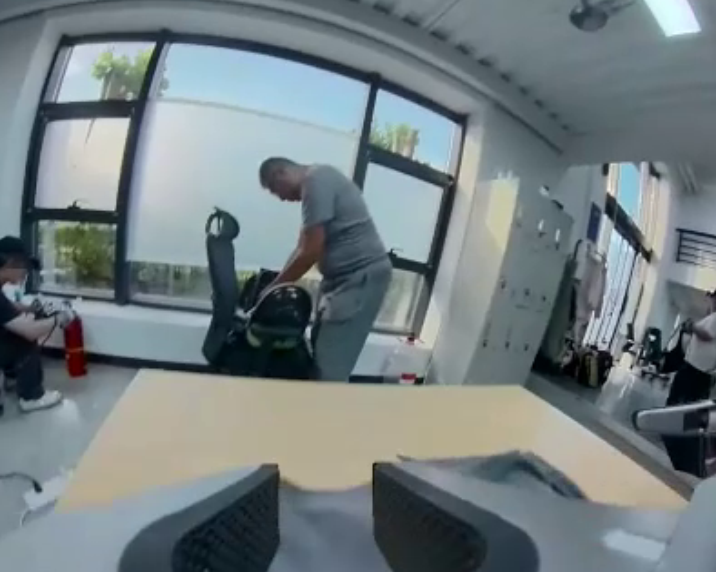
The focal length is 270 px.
Operator: Point to a standing person, then give the depth in feet. Write "N/A" for anything that's not in the picture.
Robot: (326, 267), 4.3 feet
Operator: Is it the red fire extinguisher or point (104, 333) that's closer to the camera? Use a full sentence. Write "N/A" for anything that's not in the picture.
Robot: Between the red fire extinguisher and point (104, 333), the lens is nearest to the red fire extinguisher.
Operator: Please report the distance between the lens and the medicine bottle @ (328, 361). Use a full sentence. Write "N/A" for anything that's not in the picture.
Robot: N/A
Operator: Calculate the distance from point (335, 291) to point (149, 480). Use a full sentence.
Robot: The actual distance between point (335, 291) and point (149, 480) is close to 3.7 feet.
Operator: Which is at less depth: the office chair or point (442, 329)? Use a full sentence. Write "N/A" for anything that's not in the picture.
Robot: Weighing the office chair against point (442, 329) for camera distance, the nearer is the office chair.
